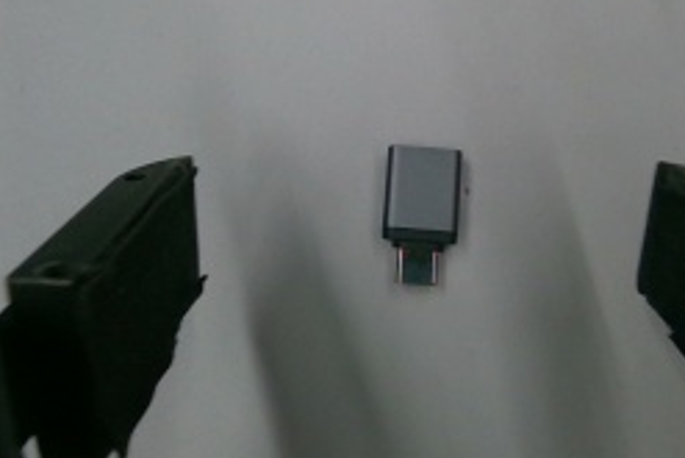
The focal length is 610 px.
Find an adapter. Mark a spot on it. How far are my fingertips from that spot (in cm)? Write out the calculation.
Where the fingertips would meet: at (407, 182), depth ≈ 11.2 cm
Adapter: at (422, 170), depth ≈ 11.8 cm
Ahead = object depth − fingertip depth = 11.8 − 11.2 = 0.6 cm
Right of the fingertips ≈ 0.4 cm
Down from the fingertips ≈ -0.2 cm
Straight-line distance = √(ahead² + right² + down²) = √(0.6² + 0.4² + (-0.2)²) = 0.7 cm
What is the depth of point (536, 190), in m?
0.12
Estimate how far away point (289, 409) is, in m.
0.12
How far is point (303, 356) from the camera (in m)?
0.12
